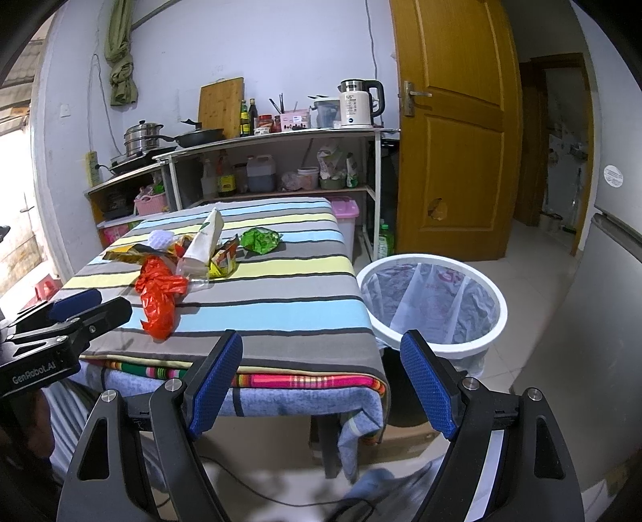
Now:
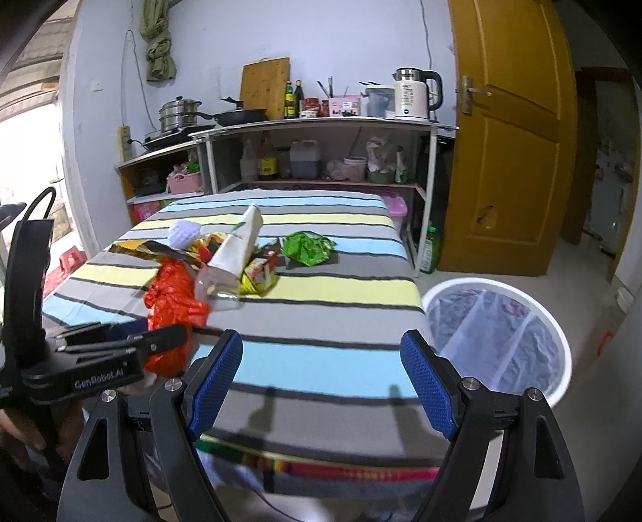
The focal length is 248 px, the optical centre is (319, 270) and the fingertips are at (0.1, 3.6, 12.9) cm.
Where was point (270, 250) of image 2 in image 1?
[230, 243]
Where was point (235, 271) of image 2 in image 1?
[204, 259]
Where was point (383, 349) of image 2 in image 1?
[319, 300]
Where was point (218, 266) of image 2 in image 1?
[190, 256]
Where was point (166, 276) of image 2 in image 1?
[150, 268]
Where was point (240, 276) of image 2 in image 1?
[208, 263]
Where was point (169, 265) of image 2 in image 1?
[152, 260]
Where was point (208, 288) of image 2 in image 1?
[184, 274]
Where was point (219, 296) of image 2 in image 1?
[193, 281]
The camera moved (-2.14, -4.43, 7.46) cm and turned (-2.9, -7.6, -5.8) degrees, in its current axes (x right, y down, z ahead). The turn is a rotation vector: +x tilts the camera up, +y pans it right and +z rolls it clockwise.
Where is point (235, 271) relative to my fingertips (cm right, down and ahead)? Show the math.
In image 1: (204, 259)
Lens distortion: too large to triangulate
Depth ≈ 24.0 cm
Right of the camera ≈ -8.5 cm
Down from the camera ≈ 0.2 cm
Offset = (right, down, depth) − fingertips = (-8.5, 0.2, 24.0) − (0.1, 3.6, 12.9) = (-8.6, -3.4, 11.1) cm
Between the fingers? no
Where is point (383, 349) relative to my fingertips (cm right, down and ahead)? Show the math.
In image 1: (319, 300)
Lens distortion: too large to triangulate
Depth ≈ 19.1 cm
Right of the camera ≈ 5.3 cm
Down from the camera ≈ 6.5 cm
Offset = (right, down, depth) − fingertips = (5.3, 6.5, 19.1) − (0.1, 3.6, 12.9) = (5.2, 2.9, 6.2) cm
Between the fingers? no
